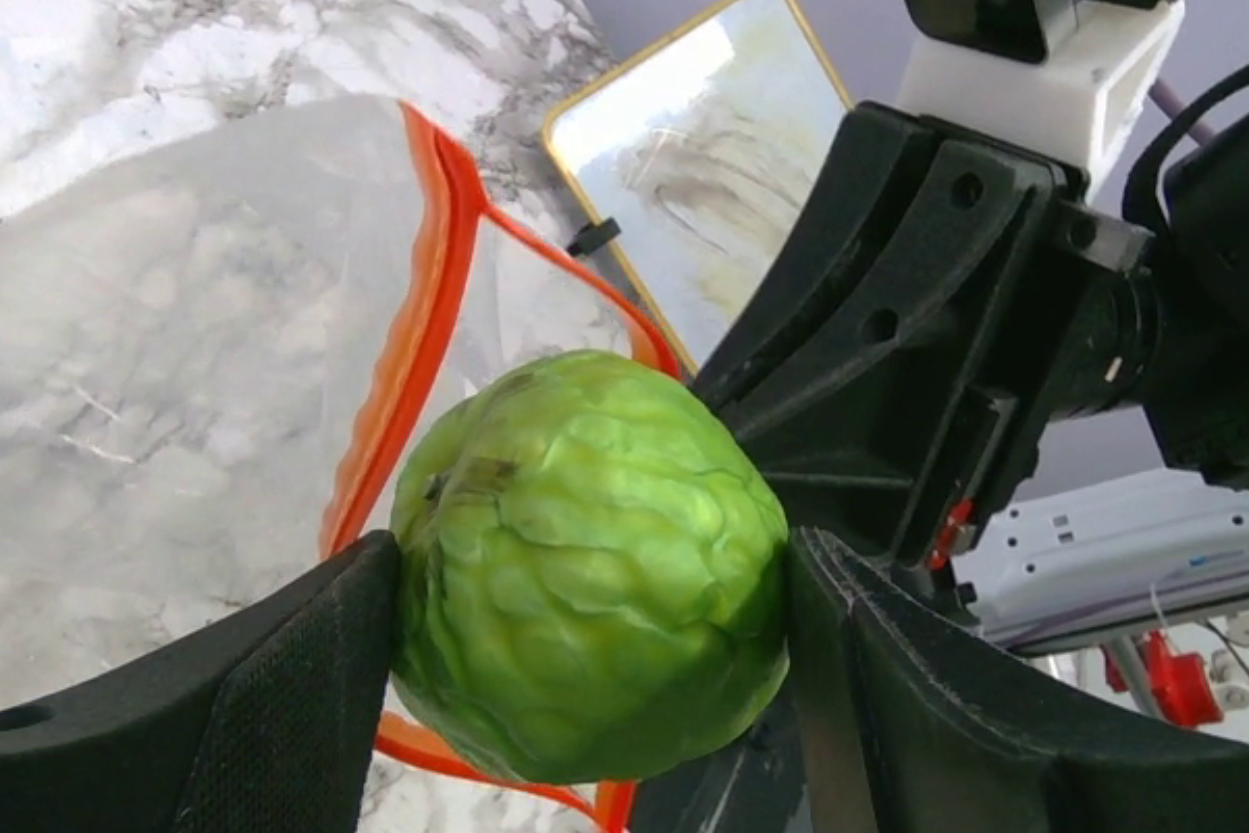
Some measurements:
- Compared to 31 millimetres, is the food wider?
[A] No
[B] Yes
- [B] Yes
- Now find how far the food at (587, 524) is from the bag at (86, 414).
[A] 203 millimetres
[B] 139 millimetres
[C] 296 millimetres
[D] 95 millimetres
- [C] 296 millimetres
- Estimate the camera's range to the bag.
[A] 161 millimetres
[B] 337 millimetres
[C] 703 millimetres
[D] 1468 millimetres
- [B] 337 millimetres
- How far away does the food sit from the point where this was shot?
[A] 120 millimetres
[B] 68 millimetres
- [A] 120 millimetres
